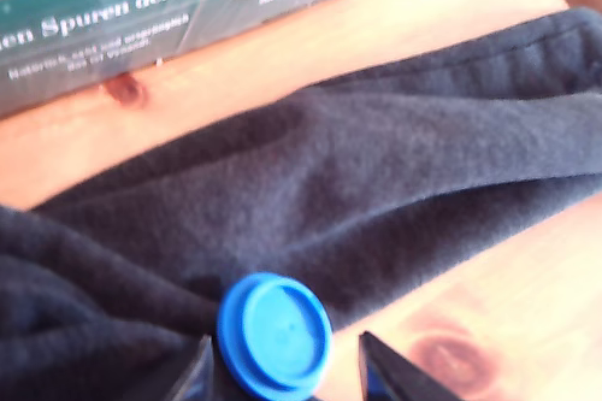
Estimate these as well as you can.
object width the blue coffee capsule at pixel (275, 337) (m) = 0.03
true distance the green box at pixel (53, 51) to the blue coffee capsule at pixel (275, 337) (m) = 0.10
